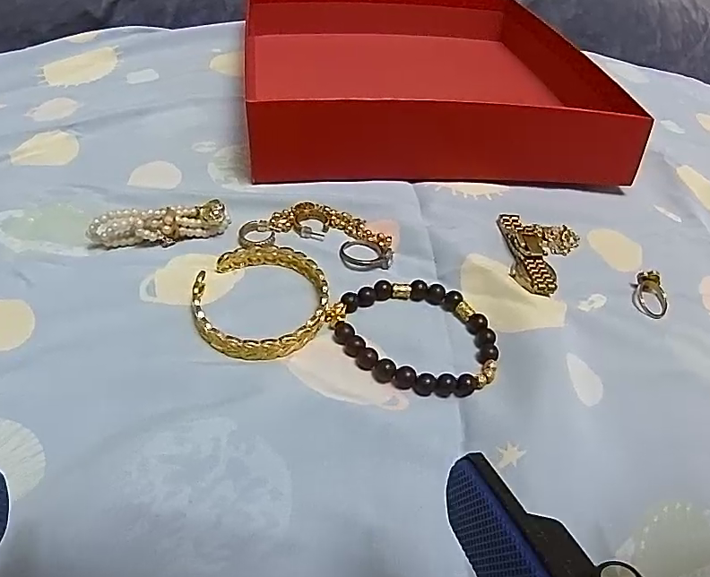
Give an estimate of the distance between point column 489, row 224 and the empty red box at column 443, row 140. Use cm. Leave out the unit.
5.1

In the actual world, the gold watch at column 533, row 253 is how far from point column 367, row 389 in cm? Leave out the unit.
11.4

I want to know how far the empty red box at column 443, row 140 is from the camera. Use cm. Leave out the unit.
29.0

